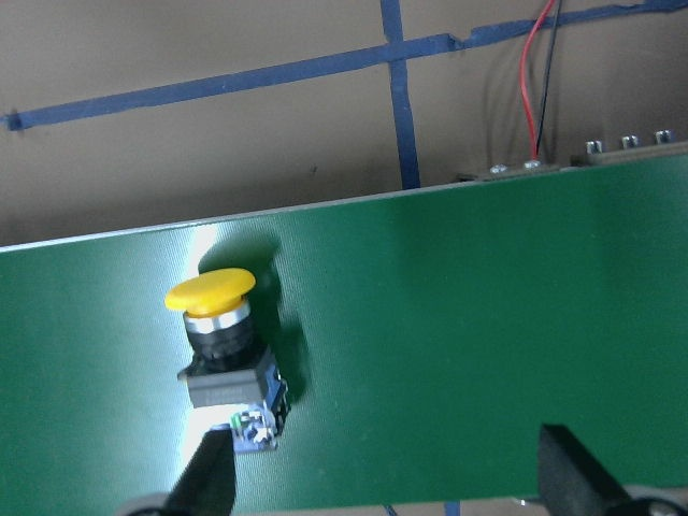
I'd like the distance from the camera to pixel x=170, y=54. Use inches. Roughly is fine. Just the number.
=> 11
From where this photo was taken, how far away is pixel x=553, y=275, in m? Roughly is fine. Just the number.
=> 0.22
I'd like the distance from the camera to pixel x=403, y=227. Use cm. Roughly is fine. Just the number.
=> 22
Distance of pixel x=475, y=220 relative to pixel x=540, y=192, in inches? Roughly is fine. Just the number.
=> 1
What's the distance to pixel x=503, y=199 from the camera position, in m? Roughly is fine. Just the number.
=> 0.22
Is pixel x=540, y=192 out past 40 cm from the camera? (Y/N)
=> N
